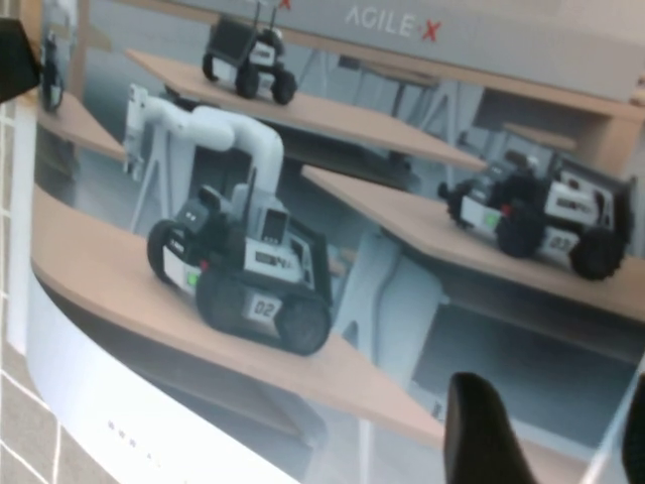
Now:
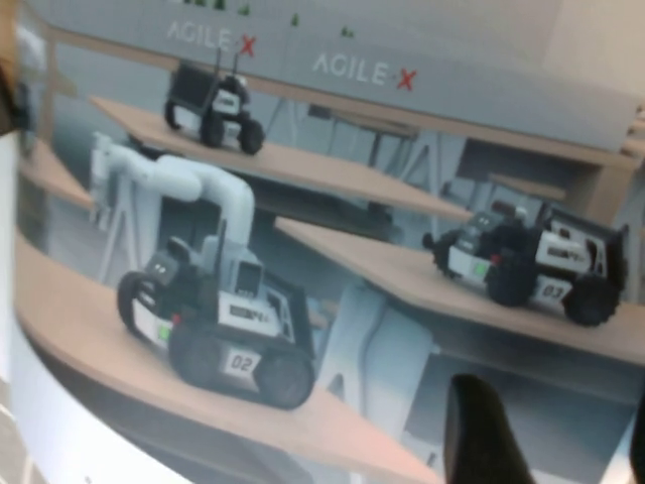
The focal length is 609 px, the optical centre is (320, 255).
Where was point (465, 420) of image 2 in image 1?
on the gripper
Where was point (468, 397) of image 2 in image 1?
on the gripper
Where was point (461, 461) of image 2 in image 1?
on the gripper
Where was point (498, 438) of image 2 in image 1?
on the gripper
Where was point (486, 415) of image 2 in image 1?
on the gripper
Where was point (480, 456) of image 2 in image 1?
on the gripper
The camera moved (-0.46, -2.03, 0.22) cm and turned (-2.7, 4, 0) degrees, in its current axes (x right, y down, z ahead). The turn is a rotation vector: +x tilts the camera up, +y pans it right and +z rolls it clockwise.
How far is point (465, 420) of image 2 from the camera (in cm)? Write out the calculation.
Match in image 1: it moves with the camera, so can't triangulate
Depth: about 9.4 cm
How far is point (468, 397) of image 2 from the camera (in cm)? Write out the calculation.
Match in image 1: it moves with the camera, so can't triangulate
Depth: about 10.2 cm
